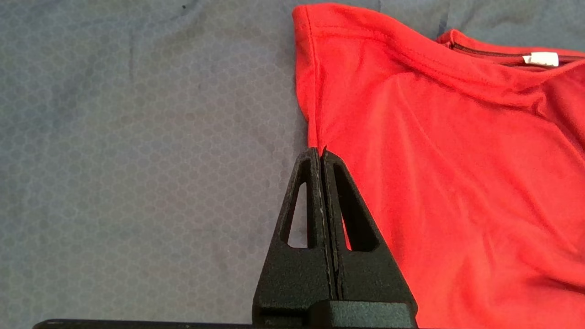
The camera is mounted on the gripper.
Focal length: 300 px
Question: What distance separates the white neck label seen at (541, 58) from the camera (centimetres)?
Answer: 26.0 cm

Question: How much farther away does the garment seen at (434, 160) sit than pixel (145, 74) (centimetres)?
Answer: 4.2 cm

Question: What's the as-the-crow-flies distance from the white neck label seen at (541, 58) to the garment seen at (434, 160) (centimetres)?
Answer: 14.0 cm

